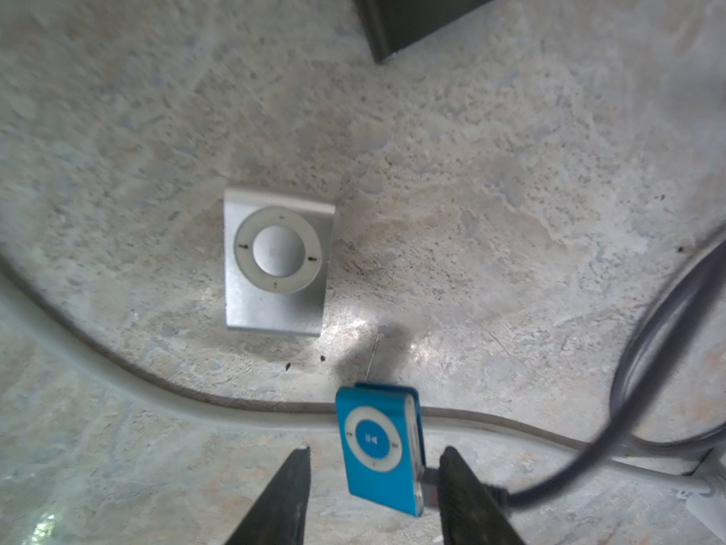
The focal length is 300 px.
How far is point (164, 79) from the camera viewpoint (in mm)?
75

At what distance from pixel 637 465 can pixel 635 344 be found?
0.10 meters

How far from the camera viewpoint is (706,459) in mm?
172

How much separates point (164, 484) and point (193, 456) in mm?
20

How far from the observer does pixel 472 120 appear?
0.09 m

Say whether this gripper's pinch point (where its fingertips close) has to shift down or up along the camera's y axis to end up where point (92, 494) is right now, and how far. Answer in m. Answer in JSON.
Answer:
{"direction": "down", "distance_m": 0.029}

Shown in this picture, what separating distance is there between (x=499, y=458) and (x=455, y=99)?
0.501 ft

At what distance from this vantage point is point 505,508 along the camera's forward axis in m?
0.12

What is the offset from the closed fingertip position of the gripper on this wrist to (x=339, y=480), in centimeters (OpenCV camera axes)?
(-1.5, 3.6, 4.5)

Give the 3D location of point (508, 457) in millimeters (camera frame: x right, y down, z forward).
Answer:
(75, 88, 148)

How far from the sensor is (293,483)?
0.07m

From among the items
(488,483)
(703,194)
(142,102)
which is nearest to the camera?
(142,102)

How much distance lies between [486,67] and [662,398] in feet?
0.58

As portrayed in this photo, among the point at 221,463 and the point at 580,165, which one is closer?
the point at 580,165

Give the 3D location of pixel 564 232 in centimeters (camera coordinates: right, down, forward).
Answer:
(7.0, -1.3, 10.3)

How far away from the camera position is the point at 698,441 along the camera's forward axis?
0.542 ft

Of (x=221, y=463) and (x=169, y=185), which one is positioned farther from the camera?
(x=221, y=463)

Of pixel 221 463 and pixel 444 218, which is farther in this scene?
pixel 221 463

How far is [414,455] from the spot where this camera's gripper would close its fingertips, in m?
0.01

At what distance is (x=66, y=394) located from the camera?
10.3 centimetres

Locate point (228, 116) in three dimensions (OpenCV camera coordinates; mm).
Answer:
(-33, -36, 79)

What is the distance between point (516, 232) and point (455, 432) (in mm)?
87

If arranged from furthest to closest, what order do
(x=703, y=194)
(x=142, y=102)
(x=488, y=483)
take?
(x=488, y=483) > (x=703, y=194) > (x=142, y=102)

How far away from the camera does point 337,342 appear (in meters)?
0.11

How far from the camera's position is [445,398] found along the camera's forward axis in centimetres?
12.6

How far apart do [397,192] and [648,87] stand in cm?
7.8

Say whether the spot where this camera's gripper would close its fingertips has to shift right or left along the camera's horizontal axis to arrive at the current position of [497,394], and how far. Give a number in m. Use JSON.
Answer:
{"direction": "right", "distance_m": 0.055}
